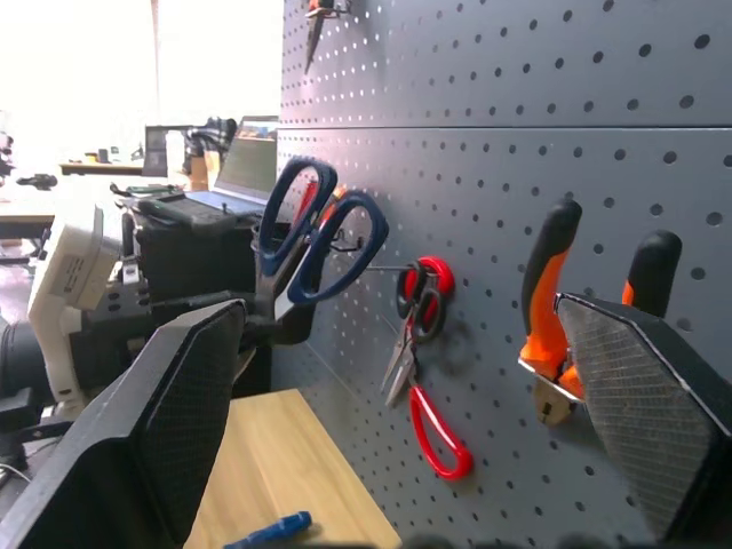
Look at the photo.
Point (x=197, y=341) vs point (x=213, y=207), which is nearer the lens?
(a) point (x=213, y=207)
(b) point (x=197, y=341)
b
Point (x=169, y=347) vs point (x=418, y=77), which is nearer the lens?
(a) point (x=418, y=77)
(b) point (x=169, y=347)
b
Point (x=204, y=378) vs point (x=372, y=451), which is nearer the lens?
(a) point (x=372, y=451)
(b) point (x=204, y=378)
b
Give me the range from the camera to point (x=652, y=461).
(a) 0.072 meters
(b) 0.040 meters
a
